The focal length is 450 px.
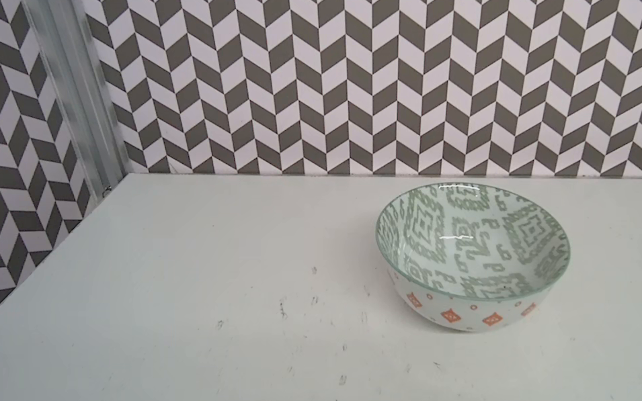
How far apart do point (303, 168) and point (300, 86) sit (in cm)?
8.8

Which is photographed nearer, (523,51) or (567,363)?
(567,363)

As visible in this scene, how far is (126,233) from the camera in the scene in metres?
0.393

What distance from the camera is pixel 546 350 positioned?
0.271 metres

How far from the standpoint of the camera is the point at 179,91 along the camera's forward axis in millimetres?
470

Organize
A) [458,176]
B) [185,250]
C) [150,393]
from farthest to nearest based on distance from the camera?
1. [458,176]
2. [185,250]
3. [150,393]

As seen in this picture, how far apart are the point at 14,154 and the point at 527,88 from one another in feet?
1.593

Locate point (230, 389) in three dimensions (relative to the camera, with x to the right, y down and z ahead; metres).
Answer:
(-0.050, 0.099, 0.262)

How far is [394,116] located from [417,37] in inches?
3.09

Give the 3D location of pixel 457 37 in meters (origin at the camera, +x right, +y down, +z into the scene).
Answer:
(0.132, -0.146, 0.421)

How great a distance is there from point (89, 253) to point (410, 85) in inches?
12.72

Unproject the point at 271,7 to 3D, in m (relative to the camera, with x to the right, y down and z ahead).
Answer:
(-0.045, -0.171, 0.420)

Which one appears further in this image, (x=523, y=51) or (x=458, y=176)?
(x=458, y=176)

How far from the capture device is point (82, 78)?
45.0cm

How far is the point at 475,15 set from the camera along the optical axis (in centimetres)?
40.9

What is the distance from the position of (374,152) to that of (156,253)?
24.1 cm

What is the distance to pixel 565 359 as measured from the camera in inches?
10.45

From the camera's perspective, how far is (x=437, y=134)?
18.55 inches

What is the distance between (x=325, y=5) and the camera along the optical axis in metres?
0.415

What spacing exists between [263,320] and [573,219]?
0.274 metres

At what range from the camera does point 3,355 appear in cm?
29.1

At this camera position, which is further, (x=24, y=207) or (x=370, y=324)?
(x=24, y=207)

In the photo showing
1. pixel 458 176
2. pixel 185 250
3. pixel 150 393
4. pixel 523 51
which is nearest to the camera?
pixel 150 393
